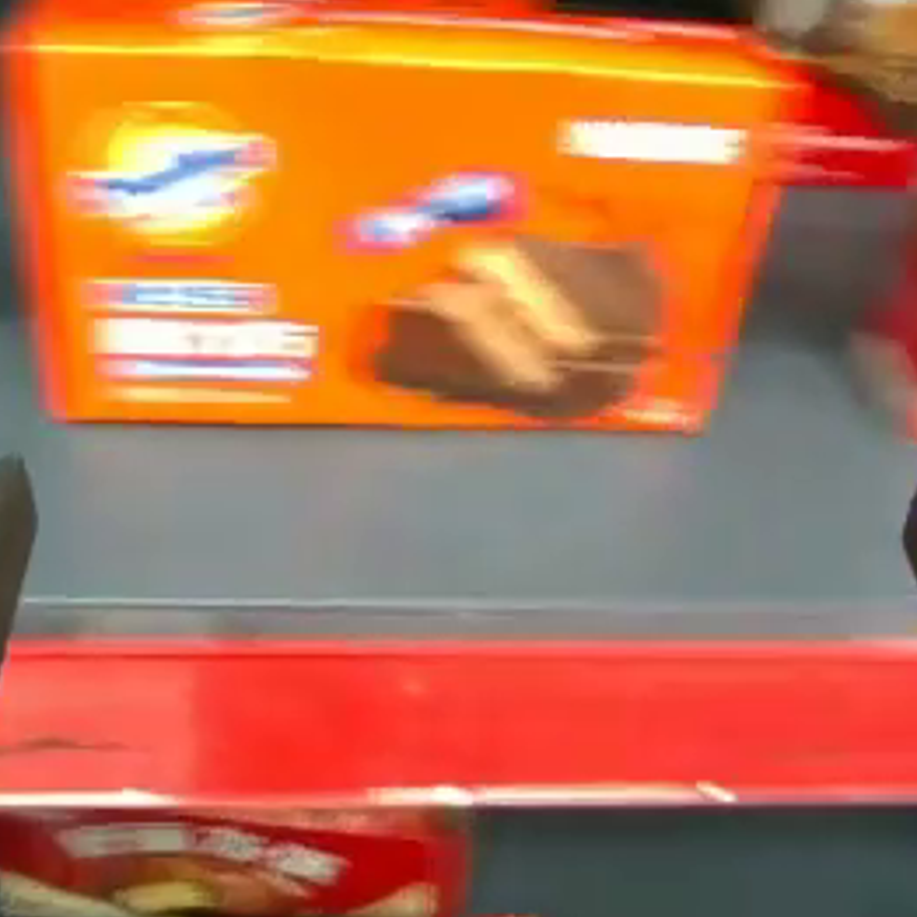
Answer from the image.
<question>What does the orange rectangular cardboard box near 397,218 measure across, in m?</question>
<answer>0.108</answer>
<question>How long is the orange rectangular cardboard box near 397,218, in m?</question>
<answer>0.191</answer>
